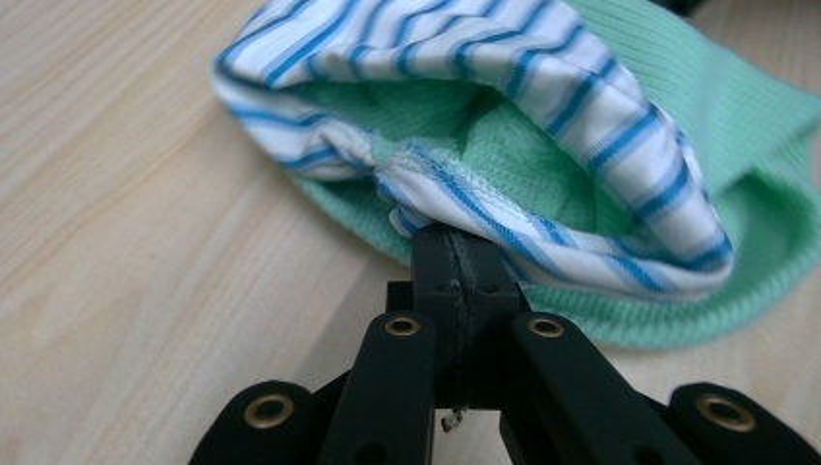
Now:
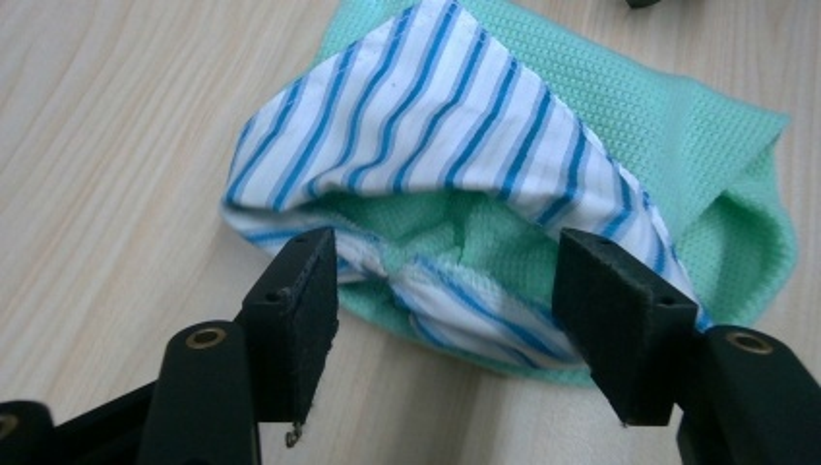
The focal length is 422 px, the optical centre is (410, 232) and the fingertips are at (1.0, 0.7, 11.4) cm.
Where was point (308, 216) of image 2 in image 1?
[304, 106]
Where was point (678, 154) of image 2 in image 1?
[712, 112]
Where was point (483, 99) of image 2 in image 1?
[510, 18]
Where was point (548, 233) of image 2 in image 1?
[562, 142]
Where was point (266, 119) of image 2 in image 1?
[281, 5]
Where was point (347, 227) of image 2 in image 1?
[343, 118]
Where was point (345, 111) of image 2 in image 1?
[366, 7]
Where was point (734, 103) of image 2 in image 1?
[772, 79]
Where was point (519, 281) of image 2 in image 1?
[523, 198]
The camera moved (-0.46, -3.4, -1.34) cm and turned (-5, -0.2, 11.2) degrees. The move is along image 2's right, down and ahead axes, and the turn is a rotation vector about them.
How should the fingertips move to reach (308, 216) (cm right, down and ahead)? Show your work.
In image 1: (304, 106)
Lens distortion: small
With the camera's turn undone = (304, 106) rotated by (5, 0.2, -11.2) degrees = (276, 89)
Disparity in y = 89 - 216 = -127 px
Pixels from centre = 89 - 232 = -143 px
Depth = (focal length * move down - pixels from centre * move ahead) / disparity = (422 * (-3.4) - (-143) * (-1.34)) / (-127) = (-1434.8 - 191.62) / (-127) = -1626.42 / (-127) = 12.8 cm
Right of the camera = (x - centre x) * depth / focal length = (308 - 410) * 12.8 / 422 = -3.1 cm
Down from the camera = (y - centre y) * depth / focal length = (216 - 232) * 12.8 / 422 = -0.5 cm
From the fingertips = (right, down, depth) - fingertips = (-3.1, -0.5, 12.8) - (1.0, 0.7, 11.4) = (-4.1, -1.2, 1.4) cm
If I closed now, would that point be between the fingertips? no
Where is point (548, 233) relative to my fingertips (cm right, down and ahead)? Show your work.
In image 1: (562, 142)
Lens distortion: small
With the camera's turn undone = (562, 142) rotated by (5, 0.2, -11.2) degrees = (543, 74)
Disparity in y = 74 - 233 = -159 px
Pixels from centre = 74 - 232 = -158 px
Depth = (focal length * move down - pixels from centre * move ahead) / disparity = (422 * (-3.4) - (-158) * (-1.34)) / (-159) = (-1434.8 - 211.72) / (-159) = -1646.52 / (-159) = 10.4 cm
Right of the camera = (x - centre x) * depth / focal length = (548 - 410) * 10.4 / 422 = 3.4 cm
Down from the camera = (y - centre y) * depth / focal length = (233 - 232) * 10.4 / 422 = 0.0 cm
From the fingertips = (right, down, depth) - fingertips = (3.4, 0.0, 10.4) - (1.0, 0.7, 11.4) = (2.4, -0.7, -1.0) cm
If I closed now, would that point be between the fingertips? maybe
